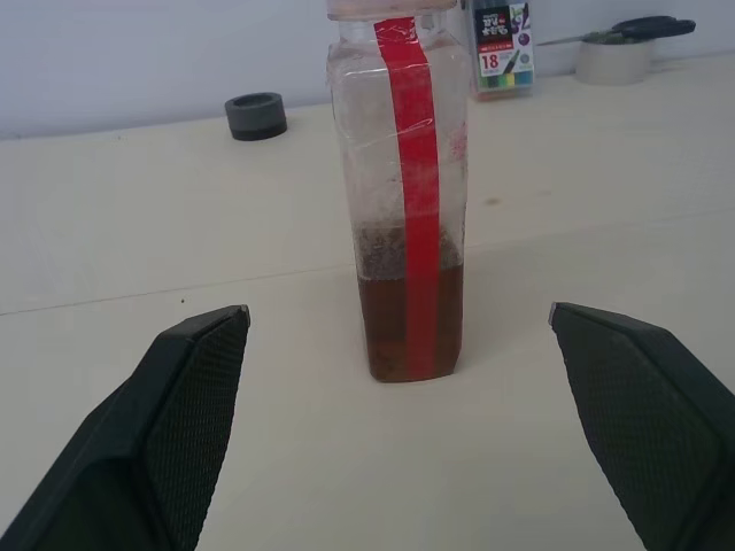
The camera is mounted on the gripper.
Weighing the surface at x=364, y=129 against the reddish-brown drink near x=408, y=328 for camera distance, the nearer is the surface at x=364, y=129.
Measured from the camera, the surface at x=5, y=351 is 246 mm away.
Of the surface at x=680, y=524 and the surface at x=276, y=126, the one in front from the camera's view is the surface at x=680, y=524.
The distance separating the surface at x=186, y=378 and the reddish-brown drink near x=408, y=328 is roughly 127 mm.
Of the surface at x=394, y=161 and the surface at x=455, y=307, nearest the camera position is the surface at x=394, y=161.
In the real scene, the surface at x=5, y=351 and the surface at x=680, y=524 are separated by 306 mm, point to point.
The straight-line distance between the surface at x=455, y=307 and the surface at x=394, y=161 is 67 mm.
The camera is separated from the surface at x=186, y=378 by 69 mm.
